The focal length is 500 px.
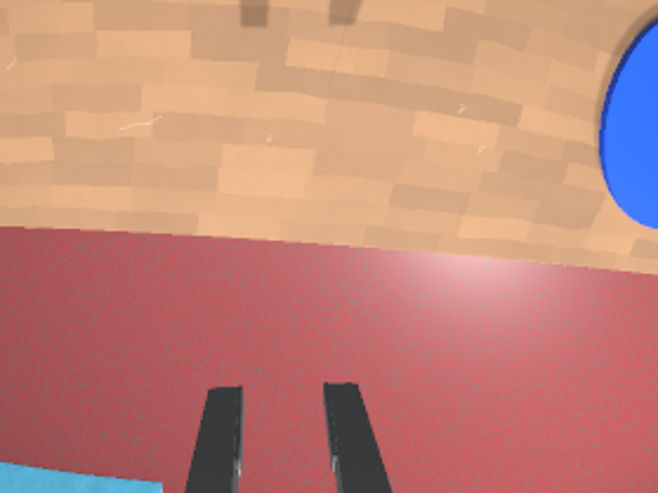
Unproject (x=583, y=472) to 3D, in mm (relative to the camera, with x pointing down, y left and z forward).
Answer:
(849, -1003, 1639)

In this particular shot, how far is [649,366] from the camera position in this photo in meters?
1.344

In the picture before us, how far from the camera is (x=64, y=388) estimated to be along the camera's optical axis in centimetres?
111.8

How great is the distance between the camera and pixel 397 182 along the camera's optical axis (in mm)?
179

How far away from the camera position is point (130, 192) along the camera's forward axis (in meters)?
0.169

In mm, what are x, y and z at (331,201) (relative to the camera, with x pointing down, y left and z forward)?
(-16, -1, 180)

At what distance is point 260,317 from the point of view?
1064mm

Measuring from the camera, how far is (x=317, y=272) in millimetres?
1020

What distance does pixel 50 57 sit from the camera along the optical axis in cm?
14.0

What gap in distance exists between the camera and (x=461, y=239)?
19.5 cm

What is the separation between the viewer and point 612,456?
1609 mm
